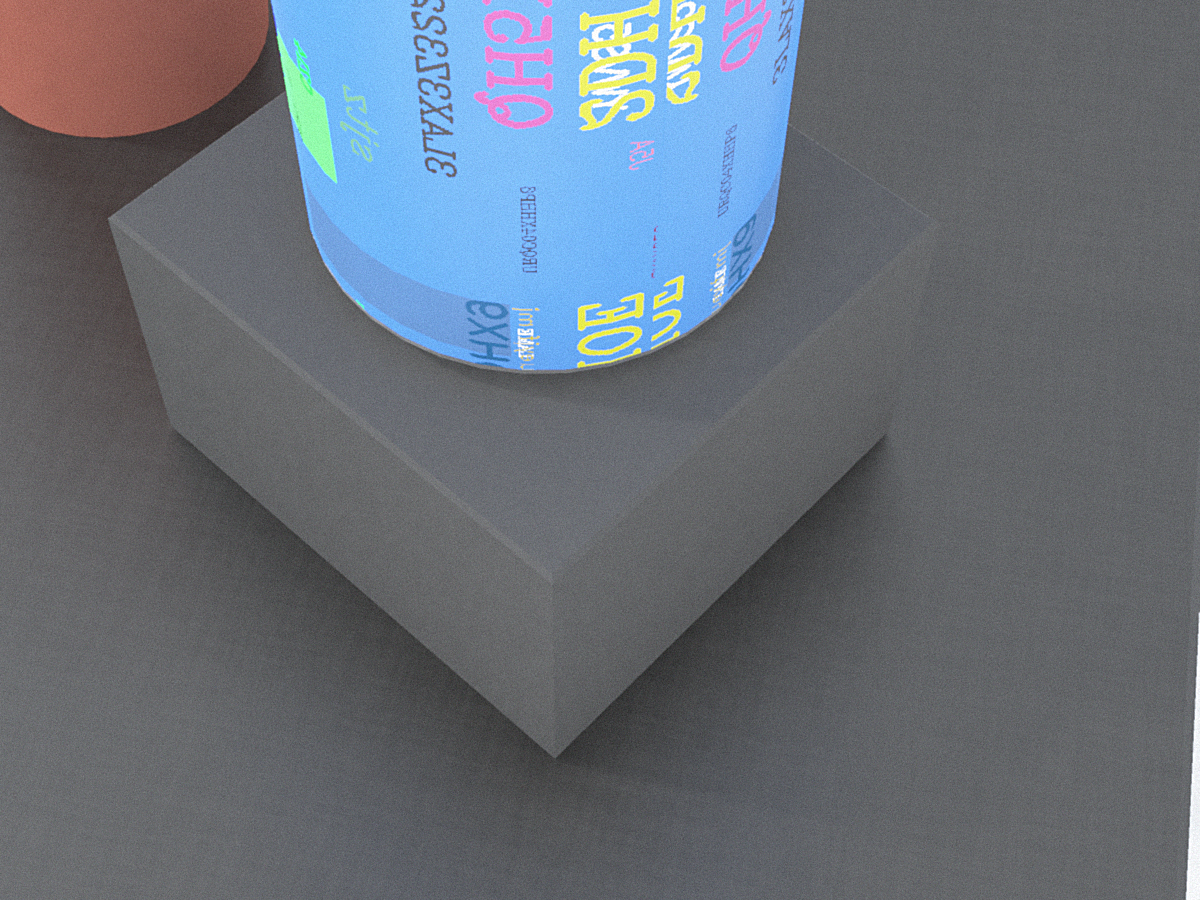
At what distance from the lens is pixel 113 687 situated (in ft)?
0.966

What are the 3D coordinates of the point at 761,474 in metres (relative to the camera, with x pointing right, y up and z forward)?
(0.023, -0.004, 0.283)

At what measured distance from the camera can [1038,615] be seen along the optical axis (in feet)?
0.996

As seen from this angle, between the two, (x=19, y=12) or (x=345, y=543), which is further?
(x=19, y=12)

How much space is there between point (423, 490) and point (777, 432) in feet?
0.176

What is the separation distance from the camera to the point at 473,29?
0.671ft

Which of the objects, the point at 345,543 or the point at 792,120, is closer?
the point at 345,543

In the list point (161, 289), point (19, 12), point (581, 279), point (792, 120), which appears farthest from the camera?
point (792, 120)

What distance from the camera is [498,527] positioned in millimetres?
248

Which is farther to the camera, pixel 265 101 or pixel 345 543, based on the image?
pixel 265 101

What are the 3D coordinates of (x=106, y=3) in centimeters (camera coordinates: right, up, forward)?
(-8.2, 7.5, 32.4)

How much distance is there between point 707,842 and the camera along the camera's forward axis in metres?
0.282

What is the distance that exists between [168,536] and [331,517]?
3.4 centimetres

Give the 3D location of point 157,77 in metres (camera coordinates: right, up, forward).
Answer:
(-0.078, 0.066, 0.344)

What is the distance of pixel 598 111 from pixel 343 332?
0.064 metres

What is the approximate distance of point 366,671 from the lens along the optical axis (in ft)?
0.973

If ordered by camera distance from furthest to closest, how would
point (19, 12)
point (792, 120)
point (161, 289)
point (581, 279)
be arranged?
point (792, 120)
point (19, 12)
point (161, 289)
point (581, 279)

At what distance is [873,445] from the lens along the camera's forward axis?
1.048 feet

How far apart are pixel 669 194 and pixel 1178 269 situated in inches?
5.67

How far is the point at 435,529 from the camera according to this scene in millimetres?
262

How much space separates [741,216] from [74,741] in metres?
0.128

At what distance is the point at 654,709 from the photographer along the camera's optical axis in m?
0.294

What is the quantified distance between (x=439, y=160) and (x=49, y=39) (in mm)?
136
